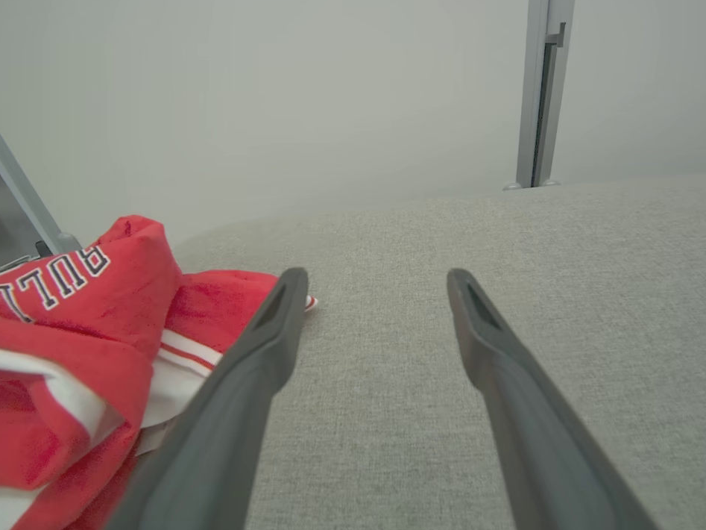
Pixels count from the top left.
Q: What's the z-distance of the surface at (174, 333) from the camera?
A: 0.226 meters
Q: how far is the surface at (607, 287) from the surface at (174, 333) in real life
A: 0.280 meters
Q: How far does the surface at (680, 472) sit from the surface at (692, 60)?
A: 0.679 meters
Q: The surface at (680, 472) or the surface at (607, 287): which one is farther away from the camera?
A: the surface at (607, 287)
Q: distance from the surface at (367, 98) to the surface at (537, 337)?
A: 0.519 meters
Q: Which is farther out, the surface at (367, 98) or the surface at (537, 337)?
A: the surface at (367, 98)
